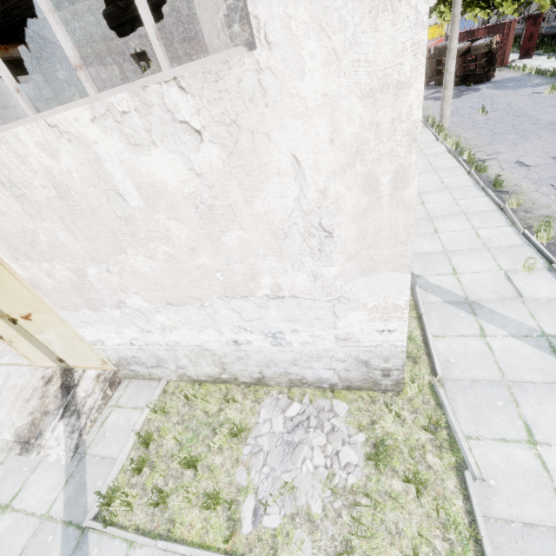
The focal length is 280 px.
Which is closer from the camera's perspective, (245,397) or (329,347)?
(329,347)

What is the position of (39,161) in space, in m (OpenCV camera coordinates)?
(-2.89, -1.42, 3.37)

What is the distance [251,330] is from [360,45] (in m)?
3.92

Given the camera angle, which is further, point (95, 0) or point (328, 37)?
point (95, 0)

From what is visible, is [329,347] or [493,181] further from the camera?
[493,181]

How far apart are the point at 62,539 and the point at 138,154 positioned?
6.30 meters

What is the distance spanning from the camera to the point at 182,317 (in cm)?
490

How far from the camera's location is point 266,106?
8.37 ft

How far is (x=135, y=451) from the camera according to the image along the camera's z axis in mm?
5523

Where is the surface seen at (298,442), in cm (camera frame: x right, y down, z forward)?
(35, 279, 471)

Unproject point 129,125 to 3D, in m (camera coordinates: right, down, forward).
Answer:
(-1.55, -1.59, 2.89)

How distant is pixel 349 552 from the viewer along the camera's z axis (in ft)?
12.1

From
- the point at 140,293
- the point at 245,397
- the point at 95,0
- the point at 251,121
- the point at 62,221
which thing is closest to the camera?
the point at 251,121

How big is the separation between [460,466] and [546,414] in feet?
5.44

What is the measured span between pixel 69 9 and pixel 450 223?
22140 mm

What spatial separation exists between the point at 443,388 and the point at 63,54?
22.9 meters

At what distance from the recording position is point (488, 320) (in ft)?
19.3

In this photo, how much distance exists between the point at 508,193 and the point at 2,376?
16.5m

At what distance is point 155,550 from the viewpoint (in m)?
4.24

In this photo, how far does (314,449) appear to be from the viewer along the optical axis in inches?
182

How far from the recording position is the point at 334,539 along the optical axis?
3.87m

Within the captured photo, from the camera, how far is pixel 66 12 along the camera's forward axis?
15445 millimetres

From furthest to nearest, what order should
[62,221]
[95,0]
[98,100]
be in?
[95,0] > [62,221] > [98,100]
